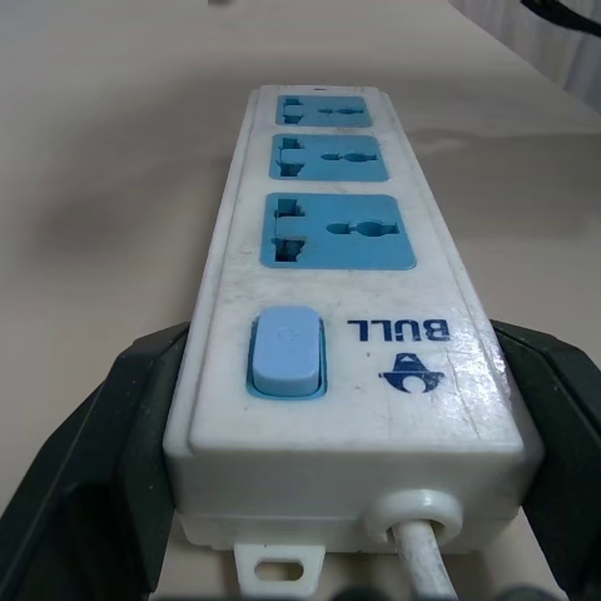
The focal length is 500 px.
**Question:** Grasp planning: width of the blue switch? Answer in a sentence.
**Answer:** It's about 1.1cm across.

**Question:** How far from the camera would you say the power strip is? Tell me briefly.
**Answer:** About 7.5cm from the camera.

**Question:** What is the direct line distance between the power strip at (347,407) and the blue switch at (286,356)? Answer in a sentence.
**Answer:** The distance is about 1.2cm.

